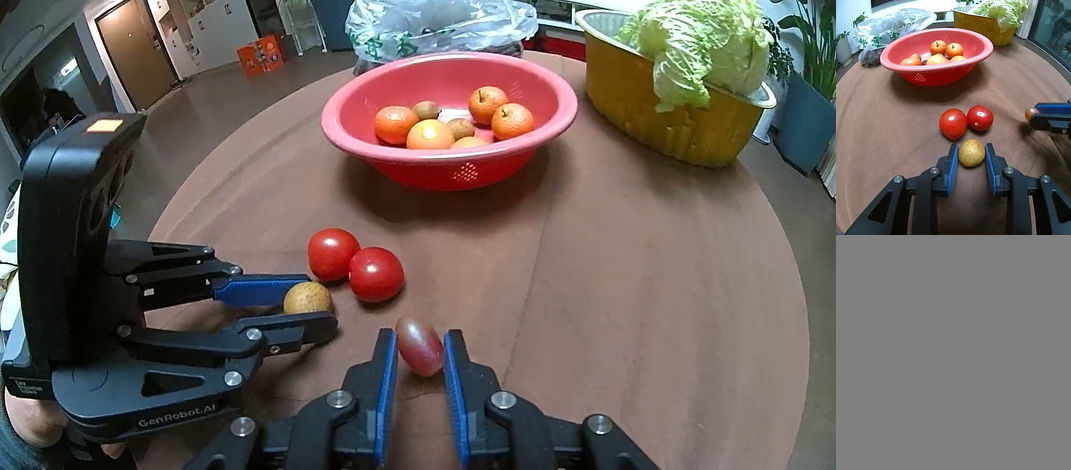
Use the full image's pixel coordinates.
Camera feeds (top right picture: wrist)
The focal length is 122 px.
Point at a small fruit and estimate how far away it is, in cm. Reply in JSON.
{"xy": [972, 152], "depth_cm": 10.7}
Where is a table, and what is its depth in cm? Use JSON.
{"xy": [876, 112], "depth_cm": 14.3}
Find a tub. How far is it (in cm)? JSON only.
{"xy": [985, 27], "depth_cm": 26.6}
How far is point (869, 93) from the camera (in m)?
0.163
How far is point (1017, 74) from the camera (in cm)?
23.7
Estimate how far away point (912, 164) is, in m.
0.113
